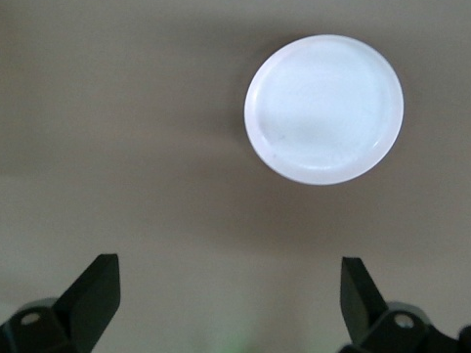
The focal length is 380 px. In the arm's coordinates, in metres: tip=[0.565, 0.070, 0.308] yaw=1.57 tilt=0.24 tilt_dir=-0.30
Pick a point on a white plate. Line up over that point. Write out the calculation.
White plate: pixel (324, 102)
Spot straight below the gripper: (264, 92)
Error right in the picture ≈ 0.071 m
Error up in the picture ≈ -0.013 m
Picture right, in the arm's axes = (cos(yaw), sin(yaw)) = (cos(1.57), sin(1.57)) = (0.001, 1.000)
Picture up, in the arm's axes = (-sin(yaw), cos(yaw)) = (-1.000, 0.001)
Move = error right · picture right + error up · picture up = 0.071 · (0.001, 1.000) + (-0.013) · (-1.000, 0.001) = (0.013, 0.071) m
New position = tip + move = (0.565, 0.070) + (0.013, 0.071) = (0.578, 0.141) m
Distance to move = √(0.013² + 0.071²) = 0.072 m
Already lined up (within 0.02 m)? 0.072 ≥ 0.02, so no
